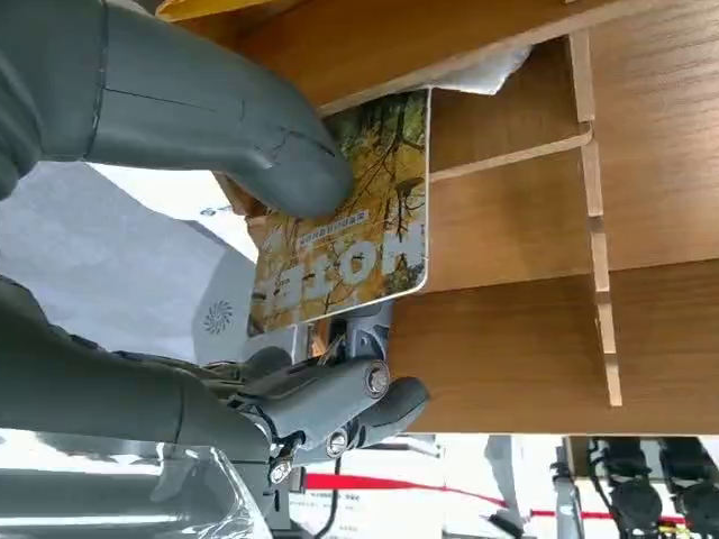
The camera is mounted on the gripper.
spatial distance pixel column 675, row 252 to pixel column 640, row 463 (meters) = 1.76
depth order pixel column 507, row 337 vs pixel column 142, row 263 - farther = pixel column 142, row 263
range to pixel column 640, row 463 (meters) = 1.63
camera range to pixel column 675, row 518 (meters) = 1.58
pixel column 675, row 518 to pixel column 654, row 298 straight line (meters) = 1.81
pixel column 507, row 337 to pixel column 142, row 263 dist (meters) = 2.17
pixel column 654, row 298 distance from lens (meters) = 0.20
which farther pixel column 172, row 268 or pixel column 675, row 252 = pixel column 172, row 268
